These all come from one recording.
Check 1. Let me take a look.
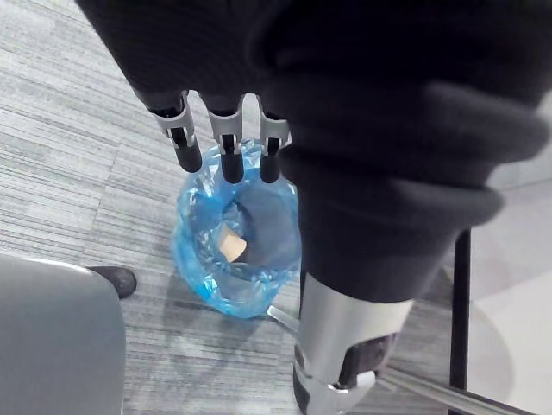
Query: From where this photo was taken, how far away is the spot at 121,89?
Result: 56.6 centimetres
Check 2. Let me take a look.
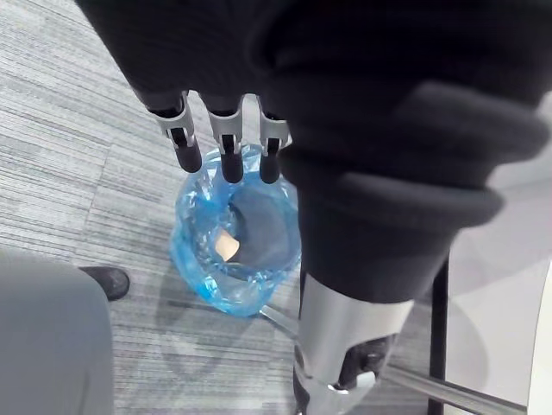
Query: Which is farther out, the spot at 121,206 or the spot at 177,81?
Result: the spot at 121,206
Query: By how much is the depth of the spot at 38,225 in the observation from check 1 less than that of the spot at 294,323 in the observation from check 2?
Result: 21.3 centimetres
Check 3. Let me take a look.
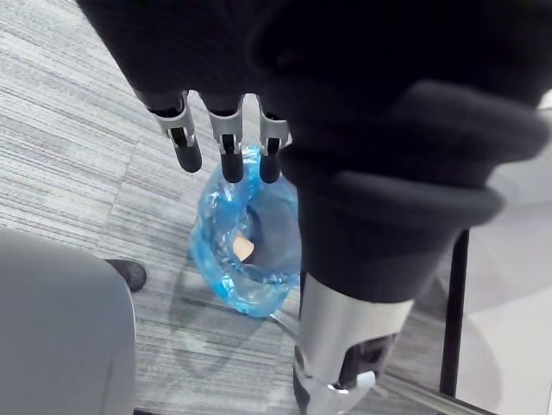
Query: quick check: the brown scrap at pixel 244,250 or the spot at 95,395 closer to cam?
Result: the spot at 95,395
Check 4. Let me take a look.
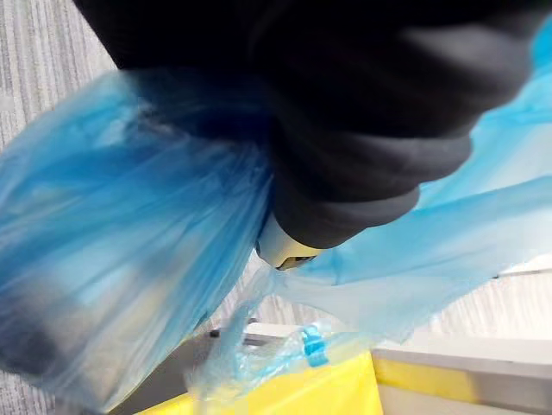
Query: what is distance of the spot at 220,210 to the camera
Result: 8.8 centimetres
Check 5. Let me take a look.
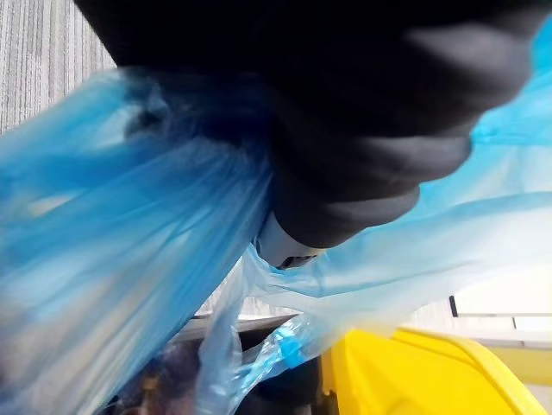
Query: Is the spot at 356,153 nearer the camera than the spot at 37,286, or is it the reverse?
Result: the spot at 356,153
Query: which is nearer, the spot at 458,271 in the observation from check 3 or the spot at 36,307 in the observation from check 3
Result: the spot at 36,307 in the observation from check 3
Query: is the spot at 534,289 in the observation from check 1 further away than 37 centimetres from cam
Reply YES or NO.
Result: YES
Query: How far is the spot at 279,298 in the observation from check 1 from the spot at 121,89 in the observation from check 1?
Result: 59.2 centimetres
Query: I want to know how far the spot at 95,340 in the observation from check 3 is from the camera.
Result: 10.0 centimetres
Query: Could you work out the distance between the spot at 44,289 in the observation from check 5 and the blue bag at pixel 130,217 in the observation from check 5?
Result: 3.1 centimetres
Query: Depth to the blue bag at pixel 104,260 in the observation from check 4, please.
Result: 8.3 centimetres
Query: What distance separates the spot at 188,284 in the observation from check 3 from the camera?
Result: 57.7 centimetres
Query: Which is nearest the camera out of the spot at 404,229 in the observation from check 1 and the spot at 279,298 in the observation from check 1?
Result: the spot at 404,229 in the observation from check 1
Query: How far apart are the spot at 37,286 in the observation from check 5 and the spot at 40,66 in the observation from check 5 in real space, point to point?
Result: 75.2 centimetres
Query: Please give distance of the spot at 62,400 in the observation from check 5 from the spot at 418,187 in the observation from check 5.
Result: 12.6 centimetres
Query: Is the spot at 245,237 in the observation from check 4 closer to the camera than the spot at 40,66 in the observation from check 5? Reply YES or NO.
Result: YES
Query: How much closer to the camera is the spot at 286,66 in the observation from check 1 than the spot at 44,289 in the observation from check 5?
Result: 2.3 centimetres
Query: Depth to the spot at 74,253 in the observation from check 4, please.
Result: 8.1 centimetres
